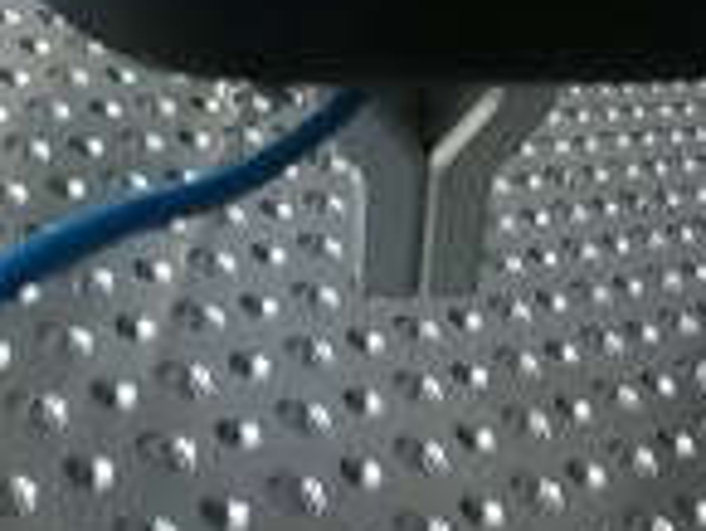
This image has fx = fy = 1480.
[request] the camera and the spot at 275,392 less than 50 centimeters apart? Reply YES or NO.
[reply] YES
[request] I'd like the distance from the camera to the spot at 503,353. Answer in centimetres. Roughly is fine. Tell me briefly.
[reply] 28 centimeters from the camera.
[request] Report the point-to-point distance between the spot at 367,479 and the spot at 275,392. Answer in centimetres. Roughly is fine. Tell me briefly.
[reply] That's roughly 2 centimeters.
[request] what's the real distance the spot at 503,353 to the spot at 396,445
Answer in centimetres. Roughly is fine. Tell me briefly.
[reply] The distance is about 5 centimeters.
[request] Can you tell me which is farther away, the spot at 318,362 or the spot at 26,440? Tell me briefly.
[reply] The spot at 318,362 is farther.
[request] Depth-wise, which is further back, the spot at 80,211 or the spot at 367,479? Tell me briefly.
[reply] The spot at 80,211 is deeper.
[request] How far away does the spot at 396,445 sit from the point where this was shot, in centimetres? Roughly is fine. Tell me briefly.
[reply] I'd say 24 centimeters.
